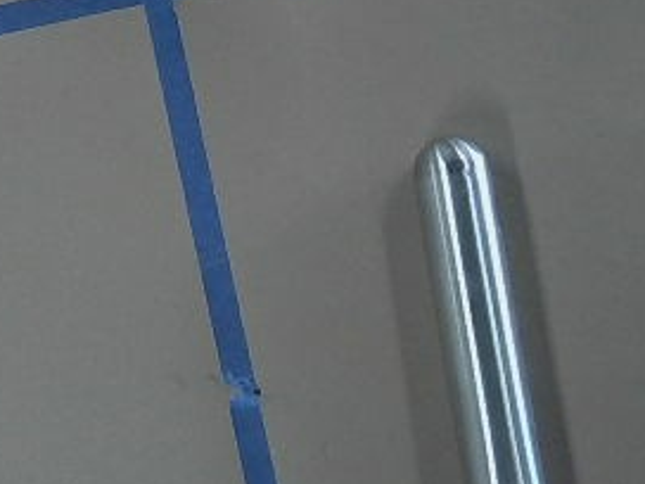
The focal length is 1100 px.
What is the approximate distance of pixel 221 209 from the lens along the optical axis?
36.1 cm

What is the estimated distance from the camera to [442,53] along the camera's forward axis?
1.182 feet

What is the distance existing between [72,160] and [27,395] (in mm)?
78

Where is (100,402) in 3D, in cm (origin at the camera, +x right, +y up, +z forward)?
(-7.3, -5.2, 36.2)

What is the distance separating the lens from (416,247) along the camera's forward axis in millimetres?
363

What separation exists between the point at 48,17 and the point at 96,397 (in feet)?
0.413

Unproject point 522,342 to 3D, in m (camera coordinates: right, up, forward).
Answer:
(0.064, -0.032, 0.358)

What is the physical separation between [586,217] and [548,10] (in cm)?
6.8

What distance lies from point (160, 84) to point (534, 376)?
15.5cm

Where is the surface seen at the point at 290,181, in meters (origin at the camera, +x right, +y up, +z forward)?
(-0.011, 0.020, 0.361)

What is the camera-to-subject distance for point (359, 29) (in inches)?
14.15

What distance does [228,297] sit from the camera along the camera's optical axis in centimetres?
36.2

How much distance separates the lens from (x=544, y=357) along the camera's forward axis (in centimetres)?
36.5

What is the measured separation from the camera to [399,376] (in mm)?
364

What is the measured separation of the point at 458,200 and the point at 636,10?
8.7 centimetres

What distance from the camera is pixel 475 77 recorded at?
361mm

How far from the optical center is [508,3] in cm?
36.0
